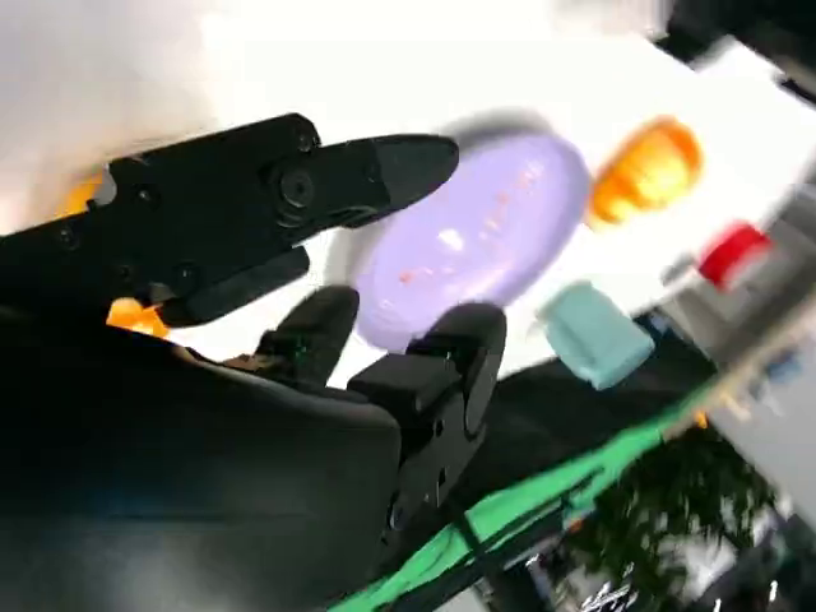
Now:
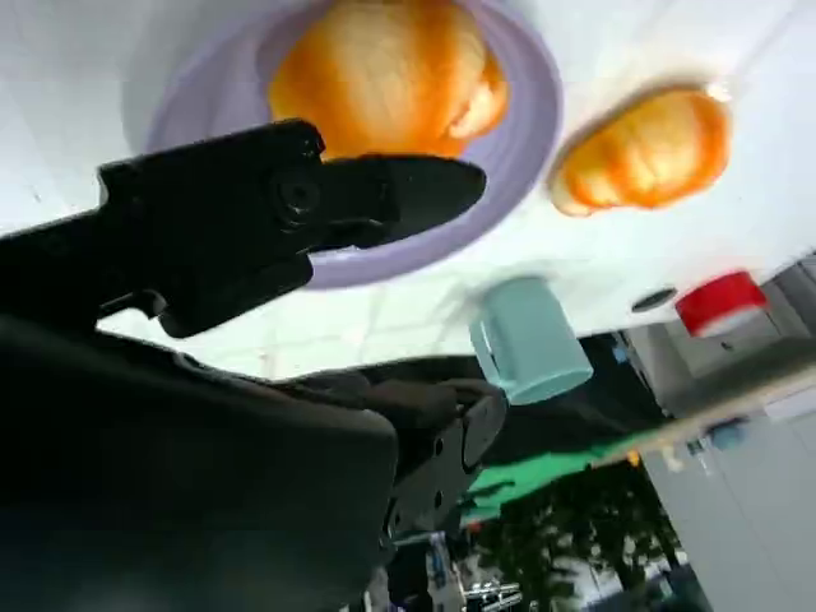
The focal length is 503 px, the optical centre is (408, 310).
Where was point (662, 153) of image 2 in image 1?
[658, 172]
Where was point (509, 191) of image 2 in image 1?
[560, 232]
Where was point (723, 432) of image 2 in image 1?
[780, 370]
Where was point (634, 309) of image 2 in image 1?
[665, 282]
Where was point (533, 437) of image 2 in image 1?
[609, 421]
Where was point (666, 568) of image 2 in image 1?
[772, 525]
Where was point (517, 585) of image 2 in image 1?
[627, 588]
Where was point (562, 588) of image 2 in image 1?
[674, 574]
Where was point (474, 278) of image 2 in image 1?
[538, 298]
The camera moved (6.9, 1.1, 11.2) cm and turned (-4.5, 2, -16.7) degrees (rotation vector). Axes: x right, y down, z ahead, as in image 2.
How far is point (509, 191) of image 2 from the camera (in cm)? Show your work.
Match in image 1: (560, 232)
Lens distortion: small
With the camera's turn undone = (560, 232) rotated by (4.5, -2, 16.7) degrees = (565, 237)
Parallax in x = 565 - 509 = 56 px
Pixels from centre = 565 - 408 = 157 px
Depth = (focal length * move right - pixels from centre * move ahead) / parallax = (503 * 6.9 - 157 * 11.2) / 56 = (3470.7 - 1758.4) / 56 = 1712.3 / 56 = 30.6 cm
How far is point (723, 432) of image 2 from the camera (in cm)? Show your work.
Match in image 1: (780, 370)
Lens distortion: small
With the camera's turn undone = (780, 370) rotated by (4.5, -2, 16.7) degrees = (723, 428)
Parallax in y = 428 - 432 = -4 px, too small to triangulate
Estimated depth ≈ 181.0 cm
